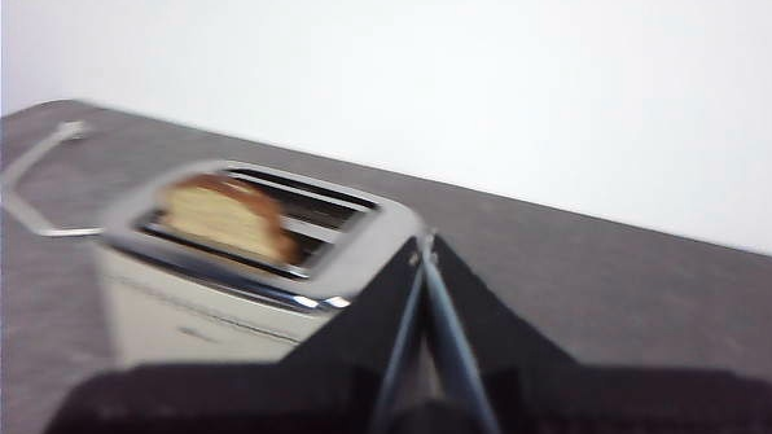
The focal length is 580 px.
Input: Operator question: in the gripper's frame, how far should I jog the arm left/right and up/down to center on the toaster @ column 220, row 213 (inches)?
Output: 5.9 in to the left and 5.3 in down
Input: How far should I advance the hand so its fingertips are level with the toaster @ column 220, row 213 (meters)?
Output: 0.275 m
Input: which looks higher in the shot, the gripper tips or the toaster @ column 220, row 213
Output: the toaster @ column 220, row 213
